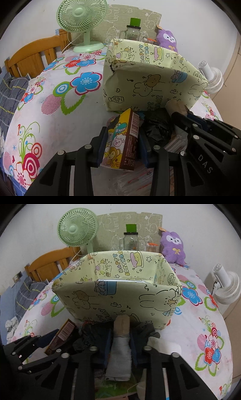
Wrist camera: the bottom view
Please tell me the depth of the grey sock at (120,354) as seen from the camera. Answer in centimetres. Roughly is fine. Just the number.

10

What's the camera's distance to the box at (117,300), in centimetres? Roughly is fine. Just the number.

12

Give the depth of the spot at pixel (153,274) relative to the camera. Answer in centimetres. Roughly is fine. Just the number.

22

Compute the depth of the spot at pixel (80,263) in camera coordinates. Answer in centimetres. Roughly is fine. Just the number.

19

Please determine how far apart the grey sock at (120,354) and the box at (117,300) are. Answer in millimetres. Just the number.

68

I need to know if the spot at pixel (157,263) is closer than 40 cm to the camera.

yes

